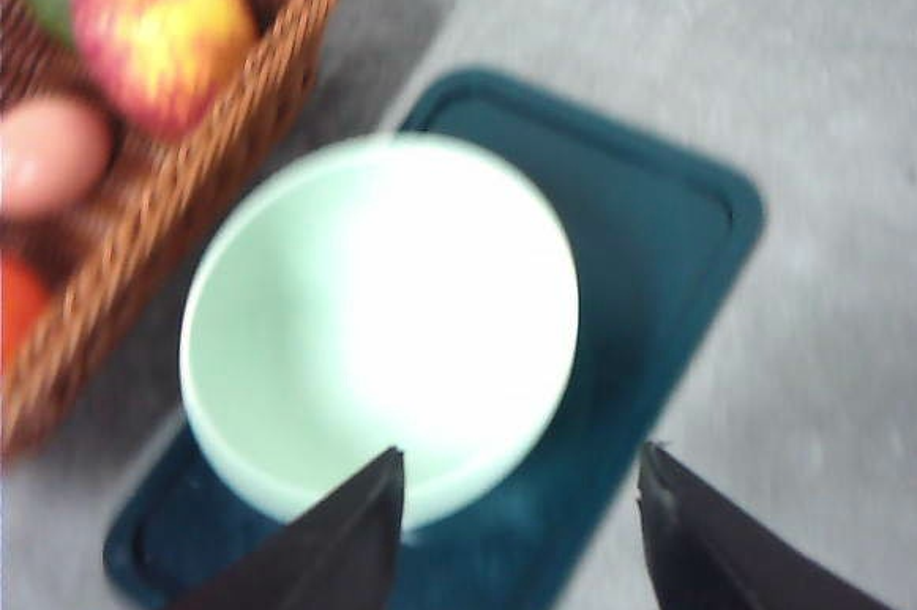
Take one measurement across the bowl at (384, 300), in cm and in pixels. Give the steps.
True span ≈ 13.2 cm
Opposite edges: (185, 316), (574, 341)
Span in pixels = √((574 - 185)² + (341 - 316)²) = 390 px
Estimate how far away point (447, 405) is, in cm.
27.5
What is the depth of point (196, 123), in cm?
29.2
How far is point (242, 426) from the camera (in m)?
0.243
